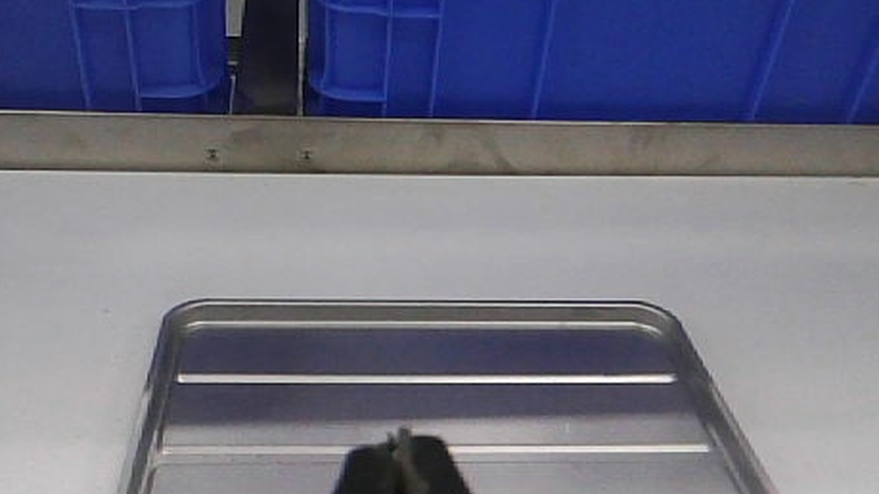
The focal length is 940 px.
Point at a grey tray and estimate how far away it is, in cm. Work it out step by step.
Location: (588, 429)
Endpoints: (136, 426), (736, 426)
Apparent span = 736 - 136 = 600 px
Physical span ≈ 23.7 cm
Depth = focal length * physical span / apparent span = 940 * 23.7 / 600 = 37.1 cm
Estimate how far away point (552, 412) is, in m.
0.39
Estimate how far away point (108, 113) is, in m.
0.56
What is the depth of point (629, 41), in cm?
55.7
